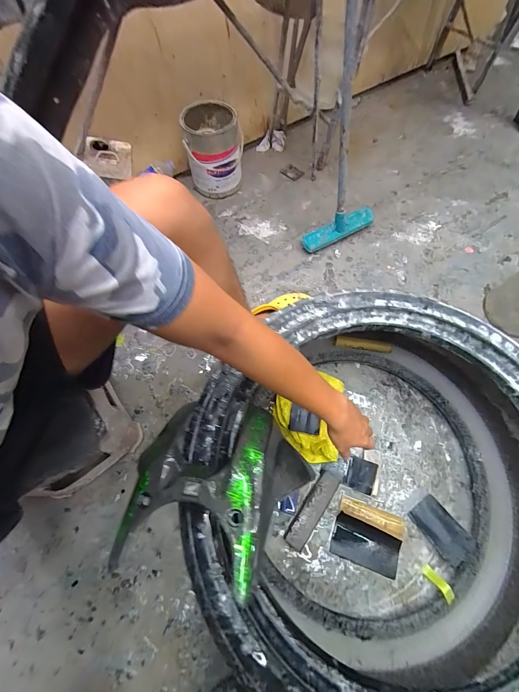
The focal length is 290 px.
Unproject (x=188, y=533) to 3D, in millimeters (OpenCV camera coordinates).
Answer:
(-99, 262, 406)

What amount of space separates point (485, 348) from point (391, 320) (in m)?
0.165

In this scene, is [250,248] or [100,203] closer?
[100,203]

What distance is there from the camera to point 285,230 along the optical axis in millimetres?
943

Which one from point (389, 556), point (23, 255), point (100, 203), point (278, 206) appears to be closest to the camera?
point (23, 255)

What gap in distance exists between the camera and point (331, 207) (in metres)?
1.009

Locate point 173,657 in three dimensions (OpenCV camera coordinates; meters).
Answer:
(-0.160, 0.579, 0.542)

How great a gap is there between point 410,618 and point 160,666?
0.470 m

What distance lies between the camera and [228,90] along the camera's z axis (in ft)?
3.049

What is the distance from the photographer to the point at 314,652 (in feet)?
1.220

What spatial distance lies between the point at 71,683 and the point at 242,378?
637 mm

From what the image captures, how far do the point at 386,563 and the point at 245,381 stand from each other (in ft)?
1.620

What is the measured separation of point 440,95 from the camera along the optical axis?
4.045ft

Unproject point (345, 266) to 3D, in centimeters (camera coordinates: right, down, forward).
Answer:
(26.2, -24.3, 88.9)

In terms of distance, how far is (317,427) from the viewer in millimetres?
661

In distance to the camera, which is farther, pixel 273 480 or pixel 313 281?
pixel 313 281

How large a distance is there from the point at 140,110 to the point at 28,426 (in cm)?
89.7

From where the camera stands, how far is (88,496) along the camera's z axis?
25.21 inches

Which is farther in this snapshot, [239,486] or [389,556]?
[389,556]

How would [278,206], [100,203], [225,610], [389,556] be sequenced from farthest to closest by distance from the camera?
[278,206] > [389,556] > [225,610] > [100,203]

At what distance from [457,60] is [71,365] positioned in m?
1.951

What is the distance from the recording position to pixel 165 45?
0.736 meters

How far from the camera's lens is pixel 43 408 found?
43.5cm
